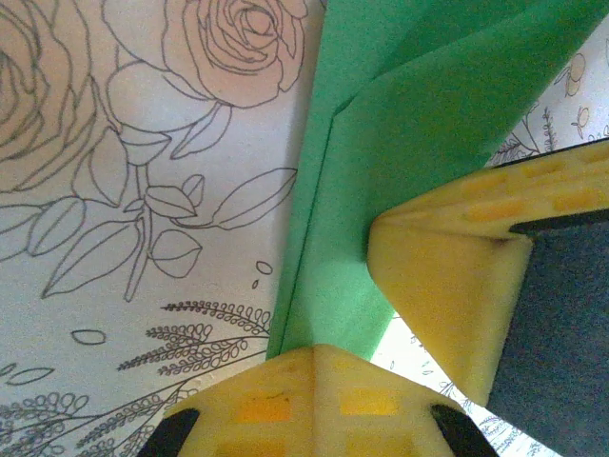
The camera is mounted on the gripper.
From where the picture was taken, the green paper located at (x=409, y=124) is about 87 mm away.
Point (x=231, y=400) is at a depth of 67 mm.
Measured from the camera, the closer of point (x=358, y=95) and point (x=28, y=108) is point (x=28, y=108).
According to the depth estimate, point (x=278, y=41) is 69 mm from the camera.
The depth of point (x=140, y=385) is 73 mm.
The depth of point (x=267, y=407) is 66 mm.
